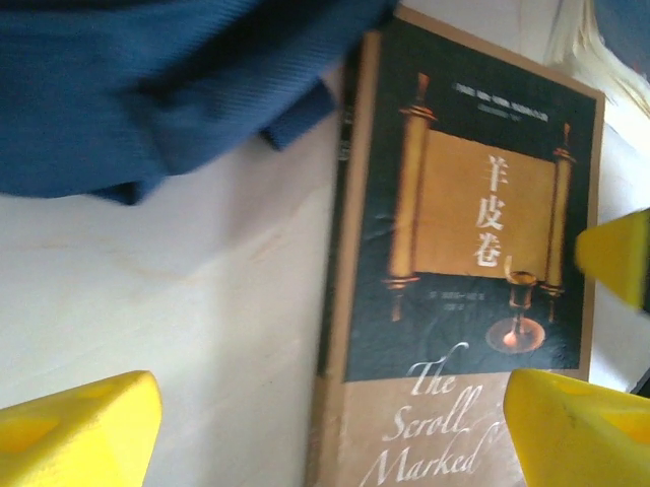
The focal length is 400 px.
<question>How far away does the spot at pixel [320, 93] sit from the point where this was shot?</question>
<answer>13.1 cm.</answer>
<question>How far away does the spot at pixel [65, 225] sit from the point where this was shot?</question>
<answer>11.7 cm.</answer>
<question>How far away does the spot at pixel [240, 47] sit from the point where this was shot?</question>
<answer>8.2 cm.</answer>
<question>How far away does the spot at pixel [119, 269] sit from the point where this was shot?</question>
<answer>12.4 cm.</answer>
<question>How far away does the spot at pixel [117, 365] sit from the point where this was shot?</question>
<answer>12.5 cm.</answer>
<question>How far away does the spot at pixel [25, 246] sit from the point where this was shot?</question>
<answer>11.3 cm.</answer>
